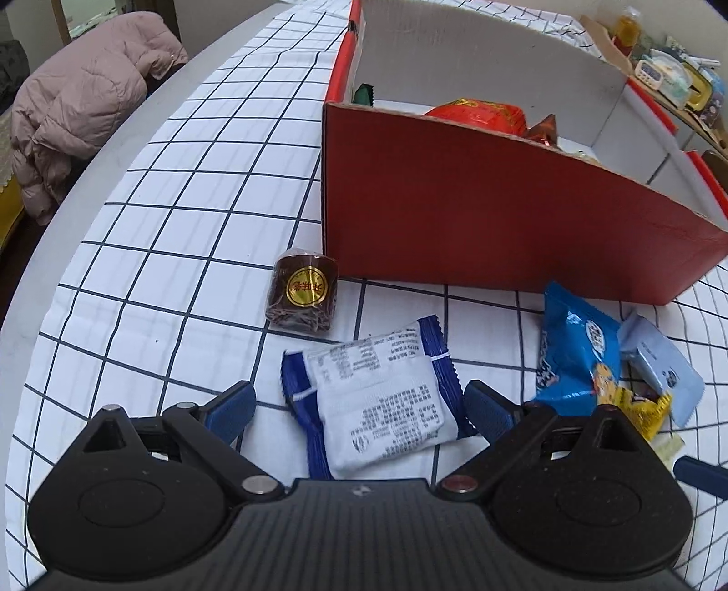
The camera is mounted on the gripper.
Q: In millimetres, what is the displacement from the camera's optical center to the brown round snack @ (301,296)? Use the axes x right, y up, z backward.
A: (-27, 3, -155)
